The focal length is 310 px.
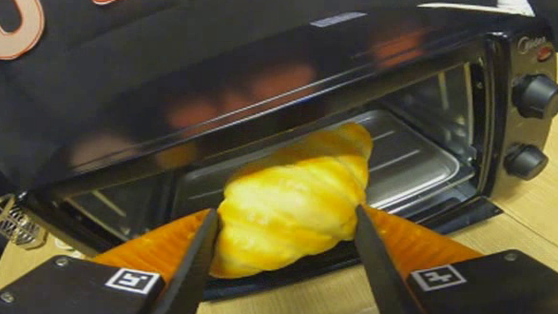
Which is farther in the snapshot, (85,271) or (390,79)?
(390,79)

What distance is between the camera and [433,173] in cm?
20.4

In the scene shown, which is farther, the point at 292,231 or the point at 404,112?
the point at 404,112

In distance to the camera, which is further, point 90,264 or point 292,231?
point 292,231

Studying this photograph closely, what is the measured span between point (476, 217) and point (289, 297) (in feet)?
0.543

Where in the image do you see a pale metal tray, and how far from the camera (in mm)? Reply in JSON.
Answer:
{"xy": [407, 161], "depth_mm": 229}

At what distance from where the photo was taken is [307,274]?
223 millimetres

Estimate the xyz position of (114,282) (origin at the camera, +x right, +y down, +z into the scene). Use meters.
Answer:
(-0.046, 0.043, 0.073)

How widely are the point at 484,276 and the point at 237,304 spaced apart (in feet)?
0.750

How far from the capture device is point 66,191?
0.153m

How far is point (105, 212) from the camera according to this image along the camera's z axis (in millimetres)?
207

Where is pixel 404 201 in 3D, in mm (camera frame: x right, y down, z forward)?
(84, 37, 197)

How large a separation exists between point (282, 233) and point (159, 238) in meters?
0.052

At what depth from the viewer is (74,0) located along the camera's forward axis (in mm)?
561

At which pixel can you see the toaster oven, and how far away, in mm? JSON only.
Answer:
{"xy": [279, 118], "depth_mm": 130}

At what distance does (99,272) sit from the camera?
0.250 ft

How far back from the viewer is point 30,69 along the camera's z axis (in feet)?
2.126

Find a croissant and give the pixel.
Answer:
(293, 204)

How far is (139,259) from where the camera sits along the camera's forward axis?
99mm

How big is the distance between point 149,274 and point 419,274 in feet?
0.253
